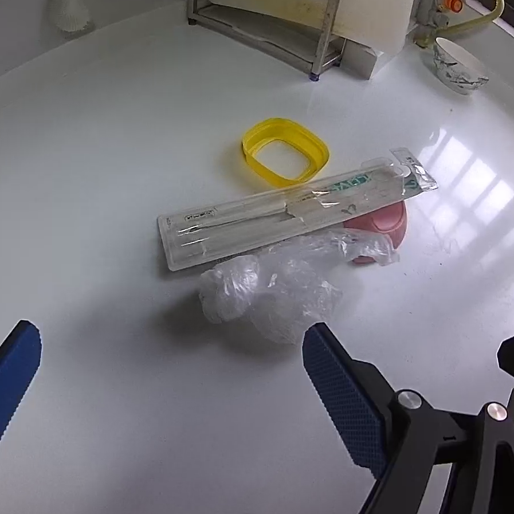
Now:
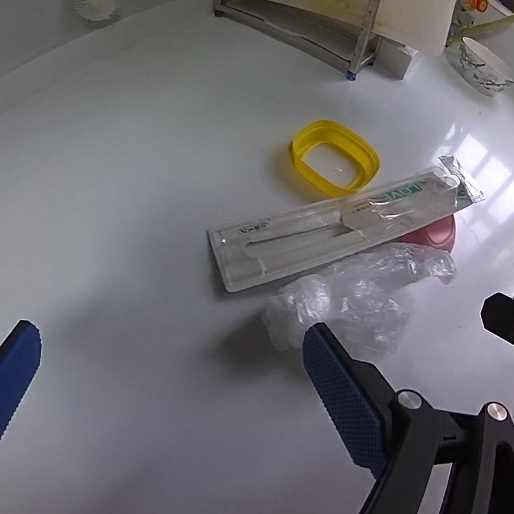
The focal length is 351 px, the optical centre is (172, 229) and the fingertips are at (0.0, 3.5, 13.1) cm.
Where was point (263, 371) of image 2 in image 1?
[200, 343]
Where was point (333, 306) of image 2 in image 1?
[260, 282]
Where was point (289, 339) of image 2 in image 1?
[218, 311]
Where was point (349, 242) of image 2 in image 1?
[289, 227]
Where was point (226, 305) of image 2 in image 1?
[167, 283]
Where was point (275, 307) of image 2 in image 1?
[206, 282]
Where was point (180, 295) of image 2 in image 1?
[127, 274]
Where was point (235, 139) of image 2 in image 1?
[192, 137]
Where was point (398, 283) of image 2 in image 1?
[331, 264]
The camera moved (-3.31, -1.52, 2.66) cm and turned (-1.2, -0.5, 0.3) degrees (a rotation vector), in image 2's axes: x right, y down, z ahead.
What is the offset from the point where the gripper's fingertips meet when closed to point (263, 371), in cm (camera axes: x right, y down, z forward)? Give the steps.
In image 1: (200, 343)
Lens distortion: too large to triangulate
Depth by eye ≈ 18.8 cm
Right of the camera ≈ 5.3 cm
Down from the camera ≈ 8.3 cm
Offset = (right, down, depth) - fingertips = (5.3, 8.3, 18.8) - (0.0, 3.5, 13.1) = (5.3, 4.8, 5.7) cm
Between the fingers? no
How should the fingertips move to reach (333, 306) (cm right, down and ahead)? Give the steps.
In image 1: (260, 282)
Lens distortion: too large to triangulate
Depth by eye ≈ 17.2 cm
Right of the camera ≈ 8.7 cm
Down from the camera ≈ 4.2 cm
Offset = (right, down, depth) - fingertips = (8.7, 4.2, 17.2) - (0.0, 3.5, 13.1) = (8.7, 0.7, 4.1) cm
Between the fingers? no
